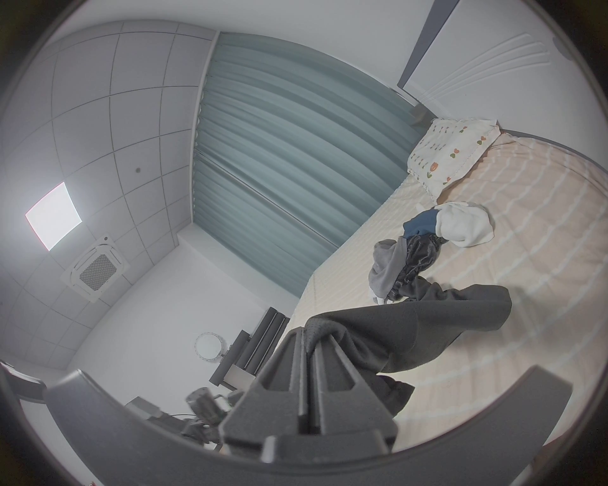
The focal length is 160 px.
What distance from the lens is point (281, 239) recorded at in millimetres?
2442

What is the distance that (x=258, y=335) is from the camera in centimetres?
251.1

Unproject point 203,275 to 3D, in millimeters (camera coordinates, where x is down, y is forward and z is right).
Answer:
(665, 3019, -2054)

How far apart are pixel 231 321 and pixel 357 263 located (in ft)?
9.120

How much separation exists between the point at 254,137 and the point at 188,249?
8.654ft

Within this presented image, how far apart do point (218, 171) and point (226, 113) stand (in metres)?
0.818

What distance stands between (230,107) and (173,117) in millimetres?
758

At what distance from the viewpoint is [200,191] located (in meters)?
2.512

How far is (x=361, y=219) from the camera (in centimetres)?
177.9

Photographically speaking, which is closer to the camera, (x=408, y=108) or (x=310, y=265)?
(x=408, y=108)

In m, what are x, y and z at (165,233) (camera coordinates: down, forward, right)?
(-0.181, 2.526, -2.584)

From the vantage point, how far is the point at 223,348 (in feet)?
7.985

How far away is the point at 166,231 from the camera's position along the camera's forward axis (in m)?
2.526

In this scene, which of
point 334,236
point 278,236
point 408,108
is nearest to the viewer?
point 408,108

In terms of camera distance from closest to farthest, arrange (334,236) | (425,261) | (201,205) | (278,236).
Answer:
(425,261)
(334,236)
(278,236)
(201,205)

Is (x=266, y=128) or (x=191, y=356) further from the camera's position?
(x=191, y=356)

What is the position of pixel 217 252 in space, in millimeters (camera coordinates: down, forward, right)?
(198, 3036, -1715)

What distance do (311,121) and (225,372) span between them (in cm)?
341.1

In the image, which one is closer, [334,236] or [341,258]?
[341,258]

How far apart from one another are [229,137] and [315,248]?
73.20 inches

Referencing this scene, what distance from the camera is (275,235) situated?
2.439 m

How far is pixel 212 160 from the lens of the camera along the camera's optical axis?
6.644 ft

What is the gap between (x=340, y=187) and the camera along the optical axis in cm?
165.4
